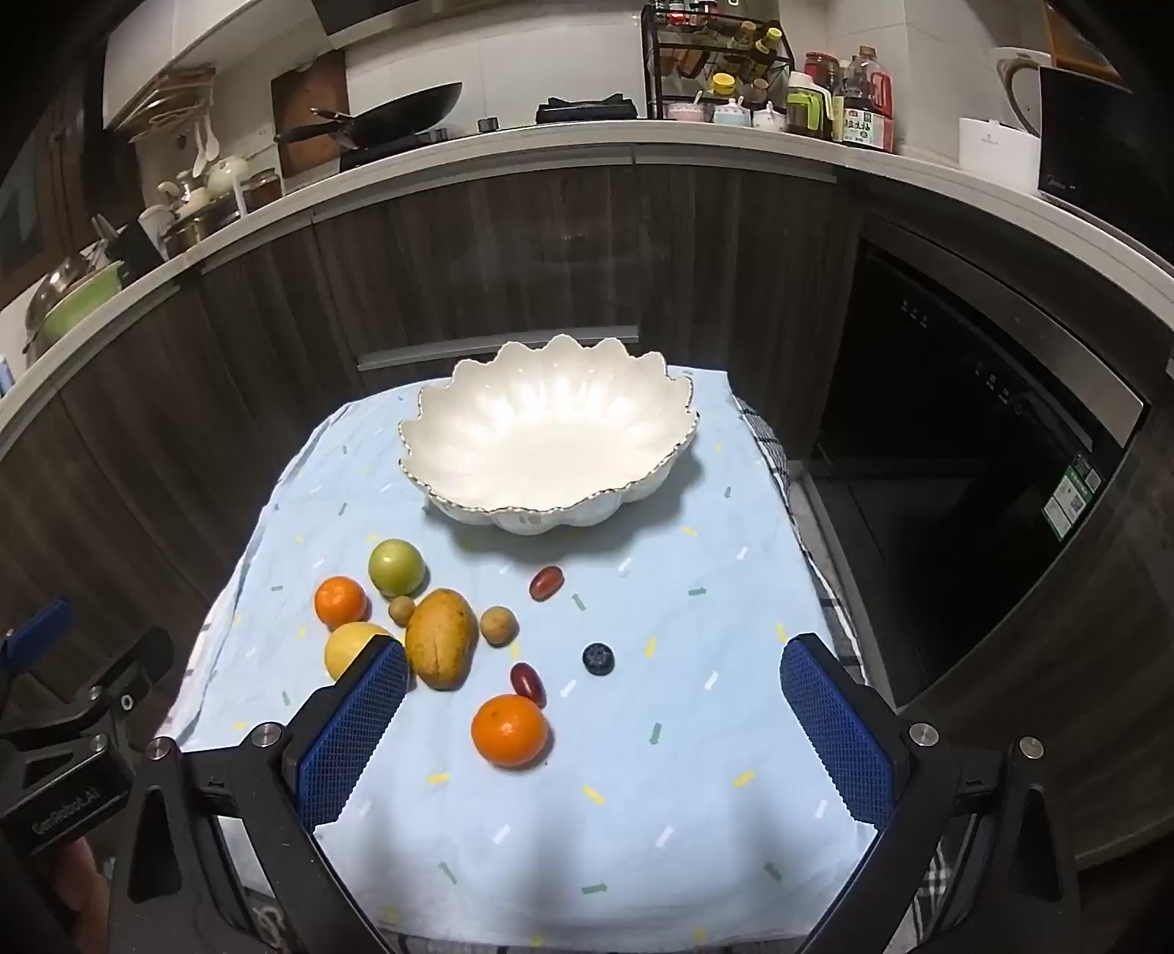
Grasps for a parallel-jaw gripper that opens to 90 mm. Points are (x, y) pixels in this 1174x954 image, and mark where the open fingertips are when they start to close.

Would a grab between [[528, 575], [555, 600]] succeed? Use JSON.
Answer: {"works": true}

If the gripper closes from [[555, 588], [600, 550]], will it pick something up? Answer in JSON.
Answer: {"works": false, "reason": "slips"}

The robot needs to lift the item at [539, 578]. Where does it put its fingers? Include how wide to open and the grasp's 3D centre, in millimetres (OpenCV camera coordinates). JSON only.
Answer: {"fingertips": [[532, 566], [560, 602]], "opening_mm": 43, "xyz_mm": [-37, 61, 348]}

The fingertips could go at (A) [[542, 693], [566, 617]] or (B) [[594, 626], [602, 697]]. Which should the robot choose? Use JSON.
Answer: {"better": "B", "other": "misses"}

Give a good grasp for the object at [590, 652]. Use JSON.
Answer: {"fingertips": [[568, 667], [628, 653]]}

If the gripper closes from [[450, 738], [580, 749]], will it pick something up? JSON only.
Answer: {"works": true}

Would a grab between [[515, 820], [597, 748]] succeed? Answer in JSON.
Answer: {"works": false, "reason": "misses"}

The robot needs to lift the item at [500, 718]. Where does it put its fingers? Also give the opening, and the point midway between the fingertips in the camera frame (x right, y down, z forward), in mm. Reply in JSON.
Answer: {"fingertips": [[472, 766], [555, 704]], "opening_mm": 68, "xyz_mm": [-50, 145, 255]}

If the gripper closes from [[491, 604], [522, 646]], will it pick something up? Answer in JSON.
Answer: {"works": true}

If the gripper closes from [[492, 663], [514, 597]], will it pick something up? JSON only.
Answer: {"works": true}

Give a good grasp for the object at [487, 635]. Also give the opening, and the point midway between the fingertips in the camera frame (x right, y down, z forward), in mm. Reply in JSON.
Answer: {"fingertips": [[486, 605], [517, 652]], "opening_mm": 49, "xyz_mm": [-67, 89, 317]}

